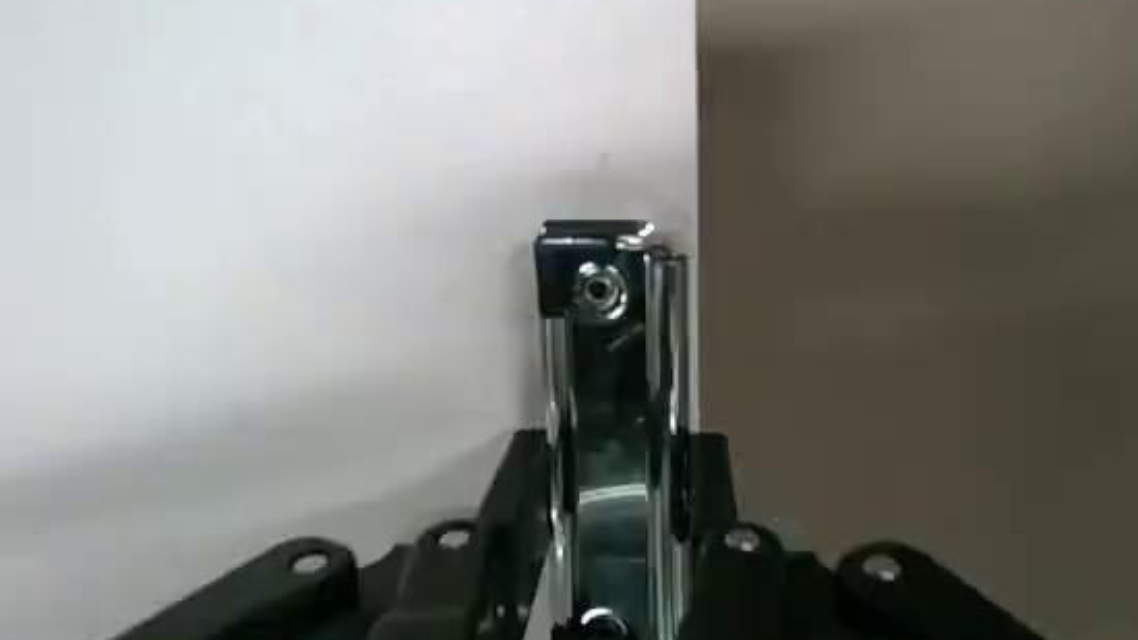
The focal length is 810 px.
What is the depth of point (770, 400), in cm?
31.4
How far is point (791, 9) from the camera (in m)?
0.298
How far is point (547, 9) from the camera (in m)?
0.145
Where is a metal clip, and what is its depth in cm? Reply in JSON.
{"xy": [613, 301], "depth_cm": 14.1}
